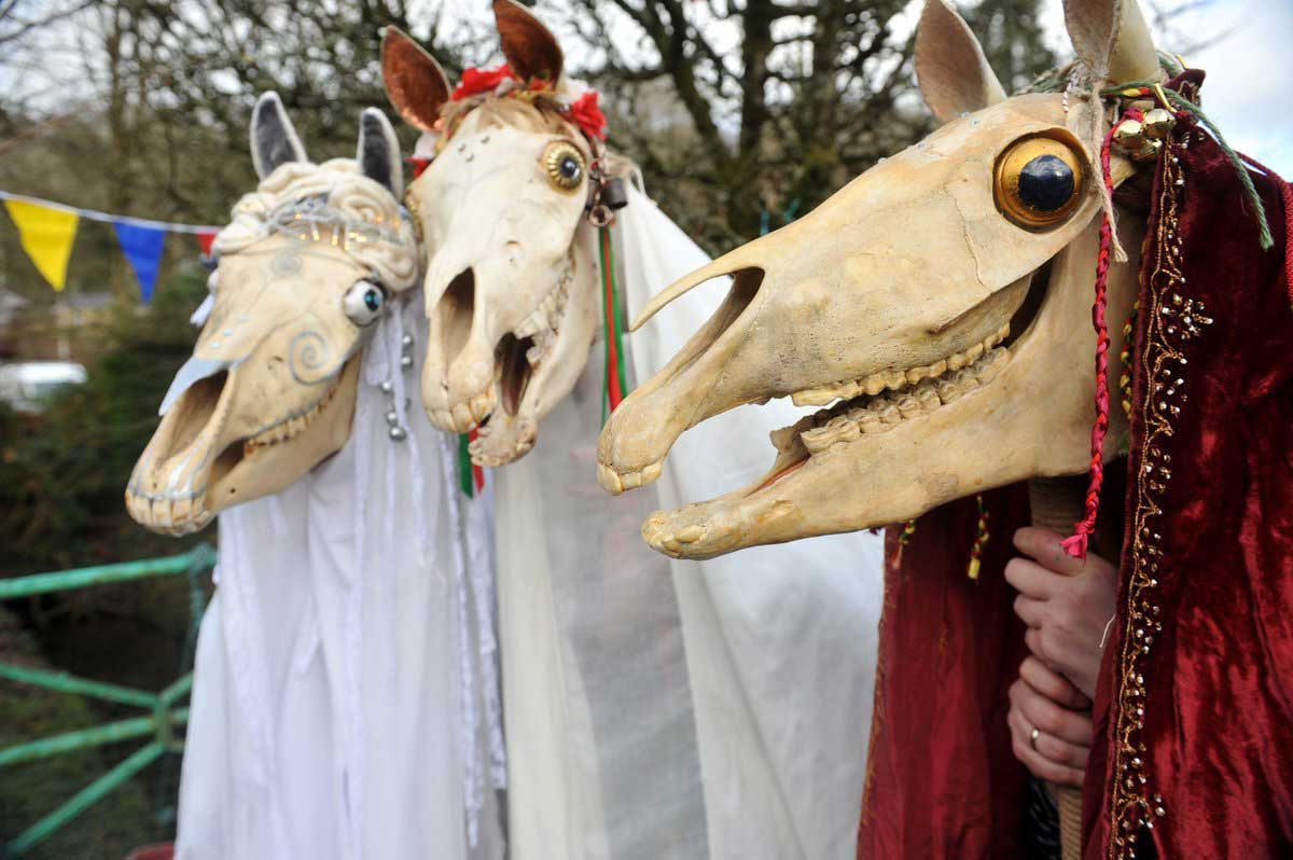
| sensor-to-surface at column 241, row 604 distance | 128 cm |
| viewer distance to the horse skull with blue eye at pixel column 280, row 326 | 110 cm |
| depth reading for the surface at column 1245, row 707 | 65 cm |
